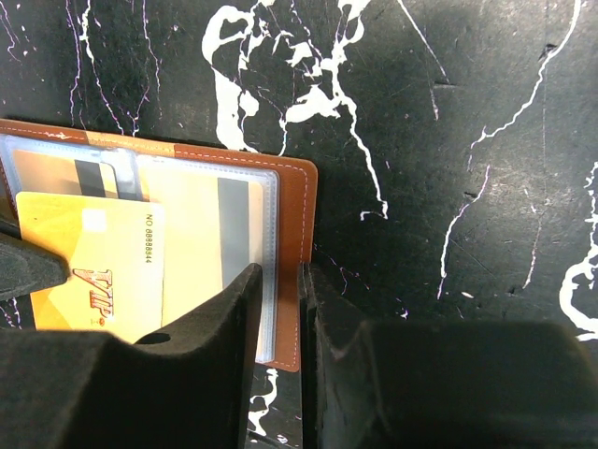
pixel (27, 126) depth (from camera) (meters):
0.16
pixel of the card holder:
(299, 234)
